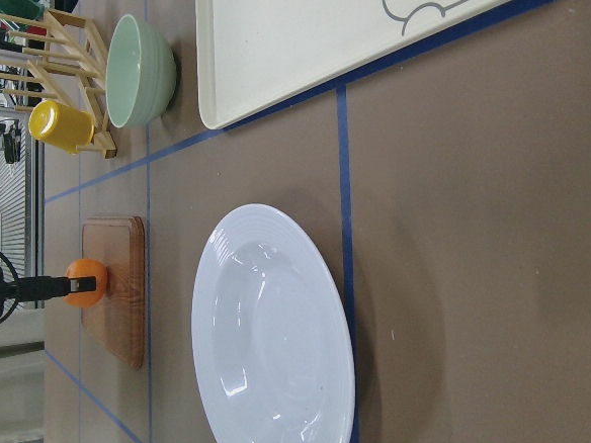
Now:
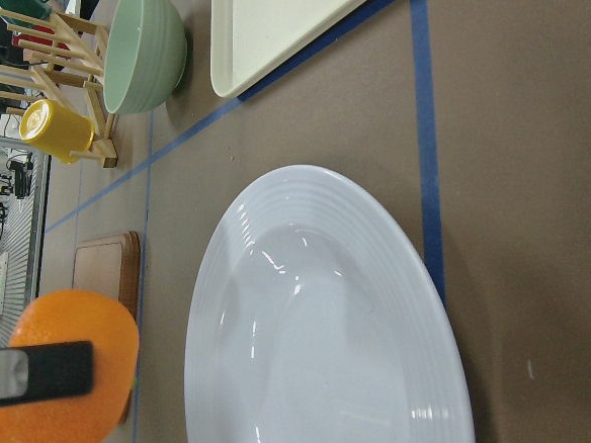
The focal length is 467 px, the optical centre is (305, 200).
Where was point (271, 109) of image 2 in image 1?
[246, 144]
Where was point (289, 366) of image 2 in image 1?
[263, 329]
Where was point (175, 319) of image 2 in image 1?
[178, 290]
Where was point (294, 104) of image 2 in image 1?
[263, 145]
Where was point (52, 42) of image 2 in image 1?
[47, 42]
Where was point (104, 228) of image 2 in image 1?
[108, 208]
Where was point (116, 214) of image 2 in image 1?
[120, 199]
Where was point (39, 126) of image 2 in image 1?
[47, 126]
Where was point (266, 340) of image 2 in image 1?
[248, 312]
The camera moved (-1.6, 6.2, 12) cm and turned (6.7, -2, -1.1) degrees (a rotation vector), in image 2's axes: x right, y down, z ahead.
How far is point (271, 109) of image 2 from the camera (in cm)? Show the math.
Match in image 1: (246, 144)
Lens distortion: small
With the camera's turn undone = (246, 144) rotated by (-6.7, 2, 1.1) degrees = (263, 198)
Disparity in y = 198 - 109 = 89 px
Pixels from centre = 198 - 200 = -2 px
Depth = (focal length * move down - pixels from centre * move ahead) / disparity = (467 * 6.2 - (-2) * 12) / 89 = (2895.4 - (-24)) / 89 = 2919.4 / 89 = 32.8 cm
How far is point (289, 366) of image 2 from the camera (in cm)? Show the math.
Match in image 1: (263, 329)
Lens distortion: small
With the camera's turn undone = (263, 329) rotated by (-6.7, 2, 1.1) degrees = (275, 389)
Disparity in y = 389 - 366 = 23 px
Pixels from centre = 389 - 200 = 189 px
Depth = (focal length * move down - pixels from centre * move ahead) / disparity = (467 * 6.2 - 189 * 12) / 23 = (2895.4 - 2268) / 23 = 627.4 / 23 = 27.3 cm
